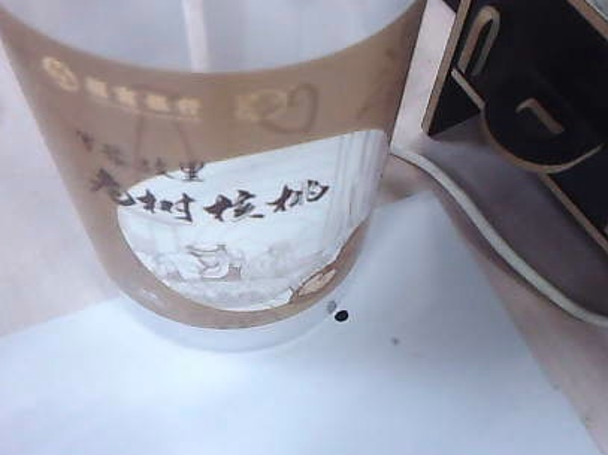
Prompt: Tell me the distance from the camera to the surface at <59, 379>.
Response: 24.3 cm

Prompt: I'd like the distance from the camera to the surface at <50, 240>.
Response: 26.9 cm

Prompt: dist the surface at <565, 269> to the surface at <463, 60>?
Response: 9.8 cm

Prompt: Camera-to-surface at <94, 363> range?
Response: 24.6 cm

